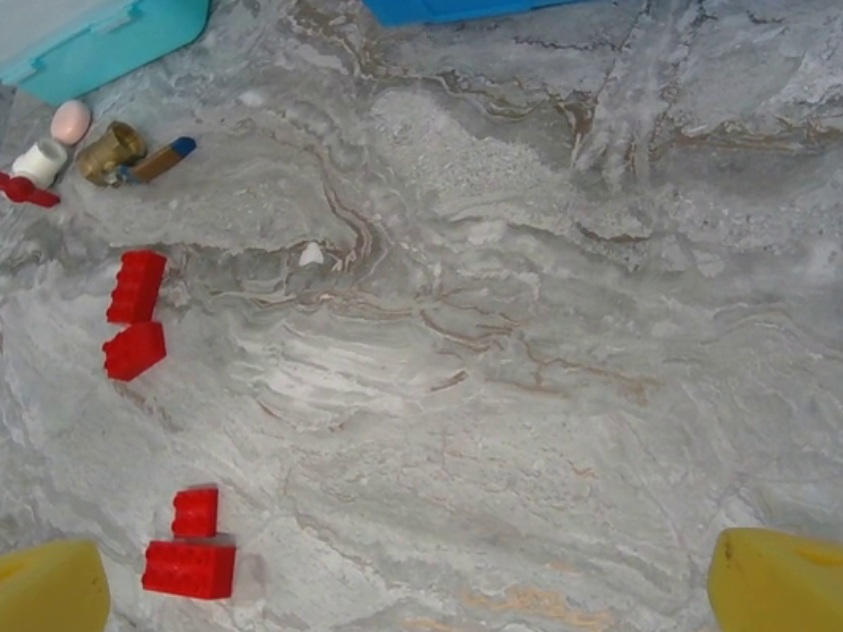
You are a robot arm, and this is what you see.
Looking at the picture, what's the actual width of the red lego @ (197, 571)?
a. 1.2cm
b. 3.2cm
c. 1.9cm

b

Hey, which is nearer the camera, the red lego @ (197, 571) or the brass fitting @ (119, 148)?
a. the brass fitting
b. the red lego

b

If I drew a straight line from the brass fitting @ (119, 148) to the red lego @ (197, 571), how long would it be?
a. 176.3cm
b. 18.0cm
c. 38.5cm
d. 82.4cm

c

